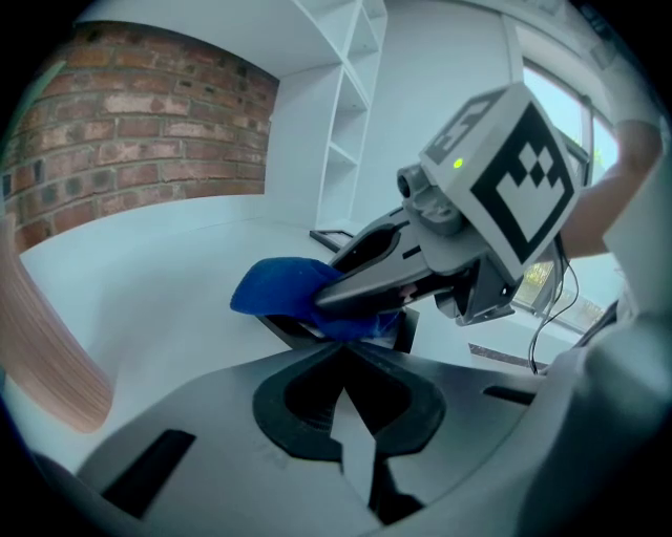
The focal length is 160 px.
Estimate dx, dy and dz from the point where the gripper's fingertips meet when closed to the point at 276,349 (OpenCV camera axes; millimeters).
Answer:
(-60, 15, 6)

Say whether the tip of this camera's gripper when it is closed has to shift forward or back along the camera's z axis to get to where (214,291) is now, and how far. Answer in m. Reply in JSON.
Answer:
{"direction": "forward", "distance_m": 0.049}

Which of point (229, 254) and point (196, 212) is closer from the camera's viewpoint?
point (229, 254)

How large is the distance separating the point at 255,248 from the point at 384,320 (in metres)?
0.265

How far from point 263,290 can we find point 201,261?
0.186 metres

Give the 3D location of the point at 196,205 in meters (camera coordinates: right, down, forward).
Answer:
(-0.367, -0.159, 0.308)

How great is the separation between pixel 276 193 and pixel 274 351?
50.5 centimetres

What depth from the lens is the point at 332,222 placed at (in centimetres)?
56.9

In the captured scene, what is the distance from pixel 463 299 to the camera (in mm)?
102

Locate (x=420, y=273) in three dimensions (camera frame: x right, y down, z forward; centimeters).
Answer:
(5.2, 0.4, 9.5)

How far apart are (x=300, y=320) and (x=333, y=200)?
63.5cm

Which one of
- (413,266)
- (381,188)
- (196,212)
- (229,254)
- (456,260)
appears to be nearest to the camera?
(456,260)

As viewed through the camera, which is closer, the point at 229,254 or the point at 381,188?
the point at 229,254

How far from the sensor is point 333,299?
0.127 meters

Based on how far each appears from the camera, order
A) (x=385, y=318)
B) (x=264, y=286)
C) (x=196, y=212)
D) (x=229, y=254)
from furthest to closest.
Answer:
1. (x=196, y=212)
2. (x=229, y=254)
3. (x=385, y=318)
4. (x=264, y=286)

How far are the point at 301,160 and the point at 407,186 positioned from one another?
0.411 metres

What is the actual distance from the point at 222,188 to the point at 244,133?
0.207 metres

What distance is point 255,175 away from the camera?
51.4 cm

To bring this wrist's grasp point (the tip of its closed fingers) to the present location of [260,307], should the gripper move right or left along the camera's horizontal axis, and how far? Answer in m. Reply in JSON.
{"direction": "left", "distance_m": 0.071}

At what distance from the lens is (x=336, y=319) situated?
5.33 inches

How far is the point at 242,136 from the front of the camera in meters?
0.392

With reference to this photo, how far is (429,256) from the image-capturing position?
0.296 ft

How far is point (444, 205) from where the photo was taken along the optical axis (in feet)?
0.288

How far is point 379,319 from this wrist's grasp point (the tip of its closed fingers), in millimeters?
44

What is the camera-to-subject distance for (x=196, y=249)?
23.7 centimetres

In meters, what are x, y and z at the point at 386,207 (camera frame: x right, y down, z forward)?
(0.217, -0.274, 0.682)

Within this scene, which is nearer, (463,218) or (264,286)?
(463,218)
